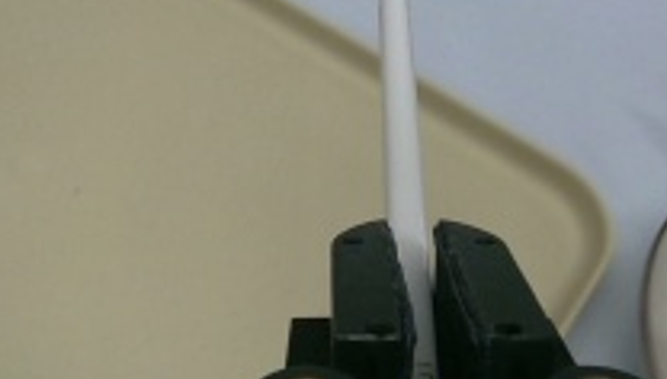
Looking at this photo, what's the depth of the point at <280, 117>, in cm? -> ~27.9 cm.
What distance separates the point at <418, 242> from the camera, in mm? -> ~106 mm.
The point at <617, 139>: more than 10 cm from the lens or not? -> Yes.
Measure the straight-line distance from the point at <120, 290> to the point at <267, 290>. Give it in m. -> ~0.047 m.
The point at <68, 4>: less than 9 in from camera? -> No.
